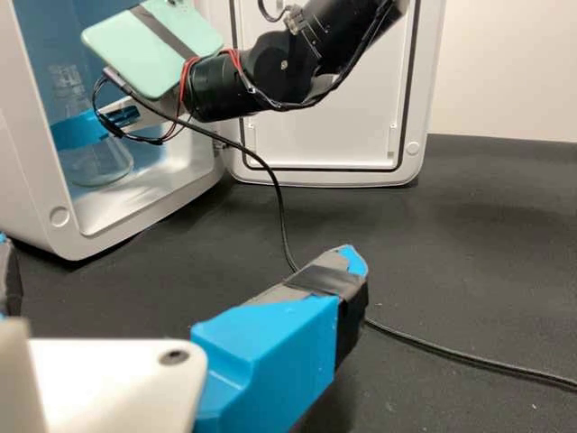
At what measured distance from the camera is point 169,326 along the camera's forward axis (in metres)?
0.313

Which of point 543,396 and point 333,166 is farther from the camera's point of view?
point 333,166

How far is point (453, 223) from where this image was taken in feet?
1.451

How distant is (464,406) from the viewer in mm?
241

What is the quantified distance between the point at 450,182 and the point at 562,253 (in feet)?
0.601

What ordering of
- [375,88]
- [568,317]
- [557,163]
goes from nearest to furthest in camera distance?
1. [568,317]
2. [375,88]
3. [557,163]

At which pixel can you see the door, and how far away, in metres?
(334, 135), 0.524 metres

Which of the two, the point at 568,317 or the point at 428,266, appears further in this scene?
the point at 428,266

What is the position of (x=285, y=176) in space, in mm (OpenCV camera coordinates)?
(-2, -57, 552)

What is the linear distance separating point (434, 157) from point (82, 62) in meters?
0.533

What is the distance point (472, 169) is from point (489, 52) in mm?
217

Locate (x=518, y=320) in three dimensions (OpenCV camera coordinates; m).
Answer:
(0.173, 0.077, 0.305)

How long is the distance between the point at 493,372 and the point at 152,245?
324 mm

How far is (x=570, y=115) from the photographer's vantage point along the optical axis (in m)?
0.651

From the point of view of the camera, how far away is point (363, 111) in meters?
0.504

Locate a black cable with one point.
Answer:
(433, 346)

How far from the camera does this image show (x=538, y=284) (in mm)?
342

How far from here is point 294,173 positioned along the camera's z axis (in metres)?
0.548

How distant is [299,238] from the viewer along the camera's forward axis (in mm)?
426
